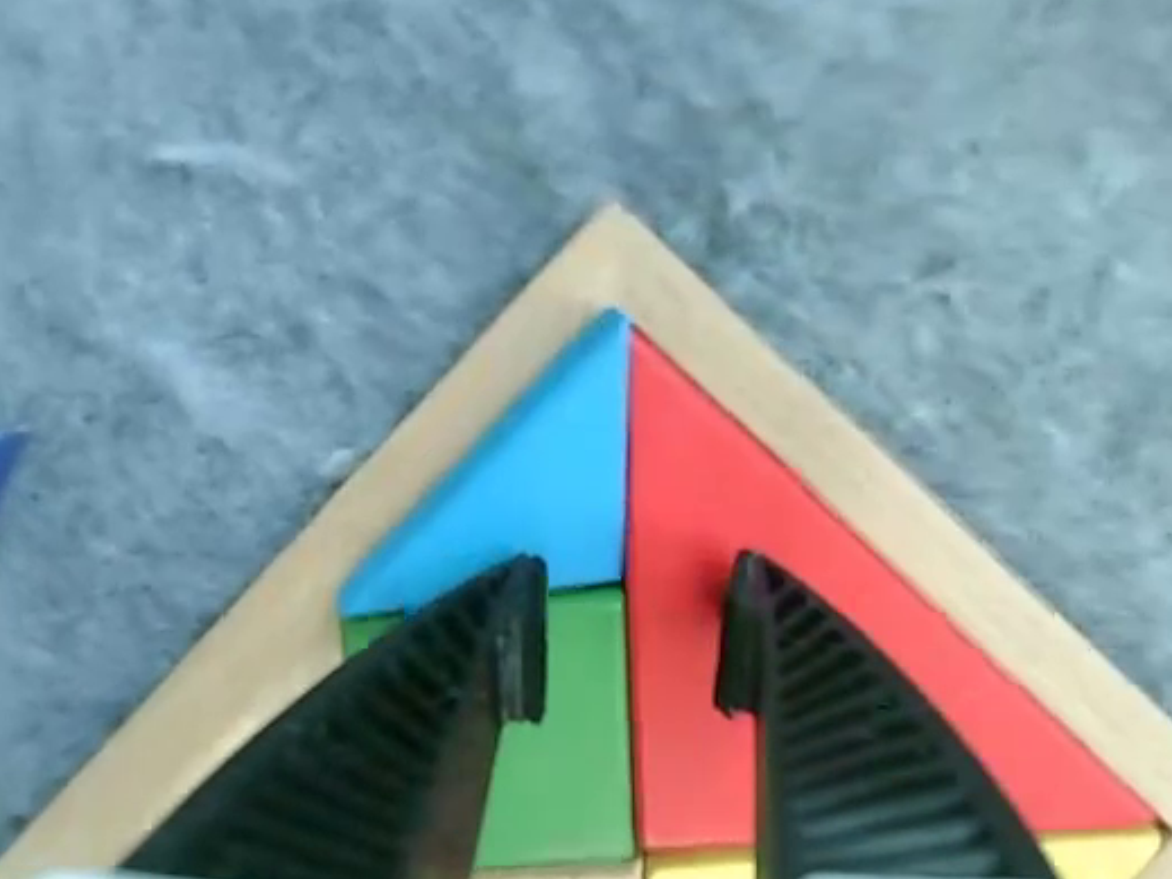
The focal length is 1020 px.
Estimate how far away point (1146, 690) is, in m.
0.139
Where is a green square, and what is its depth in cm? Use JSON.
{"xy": [563, 807], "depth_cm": 12.7}
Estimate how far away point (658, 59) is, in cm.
12.8
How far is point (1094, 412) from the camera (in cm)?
13.4
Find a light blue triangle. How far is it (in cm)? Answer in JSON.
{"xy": [536, 486], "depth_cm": 12.2}
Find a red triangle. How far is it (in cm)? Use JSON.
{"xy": [712, 495], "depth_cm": 12.5}
